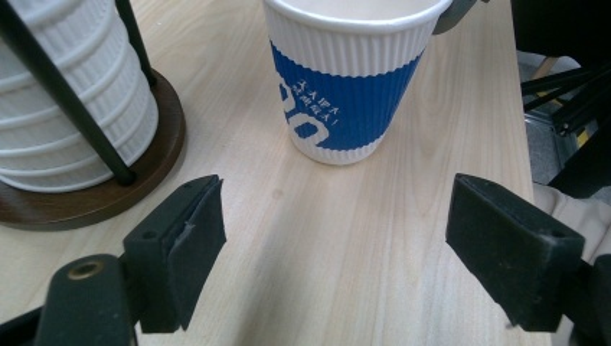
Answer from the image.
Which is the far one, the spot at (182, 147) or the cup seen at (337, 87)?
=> For the spot at (182, 147) versus the cup seen at (337, 87), the deeper object is the spot at (182, 147).
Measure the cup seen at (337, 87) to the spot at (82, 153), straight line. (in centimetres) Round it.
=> Straight-line distance, the cup seen at (337, 87) to the spot at (82, 153): 11 cm.
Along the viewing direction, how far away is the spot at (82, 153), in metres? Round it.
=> From where the picture was taken, the spot at (82, 153) is about 0.13 m away.
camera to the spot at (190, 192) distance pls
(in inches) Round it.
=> The estimated depth of the spot at (190, 192) from the camera is 3 in.
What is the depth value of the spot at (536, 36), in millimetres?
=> The spot at (536, 36) appears at a camera distance of 1196 mm.
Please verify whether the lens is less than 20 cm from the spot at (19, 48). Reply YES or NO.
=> YES
